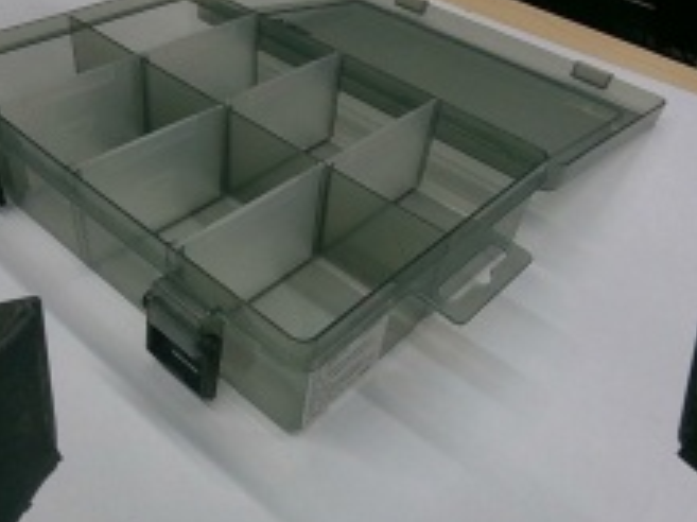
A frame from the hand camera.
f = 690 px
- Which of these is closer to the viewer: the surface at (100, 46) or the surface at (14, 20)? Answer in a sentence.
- I'd say the surface at (100, 46).
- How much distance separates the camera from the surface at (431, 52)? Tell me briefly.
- Somewhere near 38.3 centimeters.
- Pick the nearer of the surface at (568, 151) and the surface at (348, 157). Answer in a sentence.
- The surface at (348, 157) is closer.
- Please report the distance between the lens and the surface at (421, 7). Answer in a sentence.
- Its depth is about 41.7 centimeters.
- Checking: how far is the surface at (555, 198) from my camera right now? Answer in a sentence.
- The depth is 29.9 centimeters.
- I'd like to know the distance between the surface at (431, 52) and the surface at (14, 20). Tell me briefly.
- approx 22.6 centimeters
